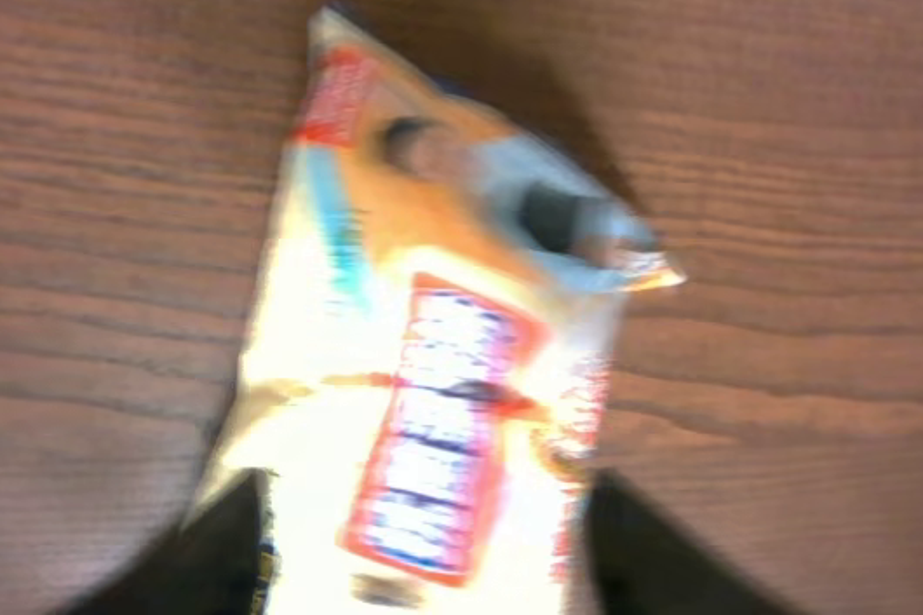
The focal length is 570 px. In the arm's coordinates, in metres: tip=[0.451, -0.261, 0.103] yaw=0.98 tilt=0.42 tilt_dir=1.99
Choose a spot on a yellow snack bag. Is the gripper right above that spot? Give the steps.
Yellow snack bag: pixel (458, 255)
Spot straight below the gripper: (381, 430)
Offset right in the image ≈ 0.020 m
Offset up in the image ≈ 0.040 m
Image right, in the arm's axes = (cos(yaw), sin(yaw)) = (cos(0.98), sin(0.98)) = (0.557, 0.830)
Image up, in the arm's axes = (-sin(yaw), cos(yaw)) = (-0.830, 0.557)
Move = offset right * image right + offset up * image up = 0.020 * (0.557, 0.830) + 0.040 * (-0.830, 0.557) = (-0.022, 0.039) m
Target = tip + move = (0.451, -0.261) + (-0.022, 0.039) = (0.429, -0.222) m
Distance to move = sqrt((-0.022)^2 + 0.039^2) = 0.045 m
Lined up (within 0.02 m)? 0.045 >= 0.02, so no
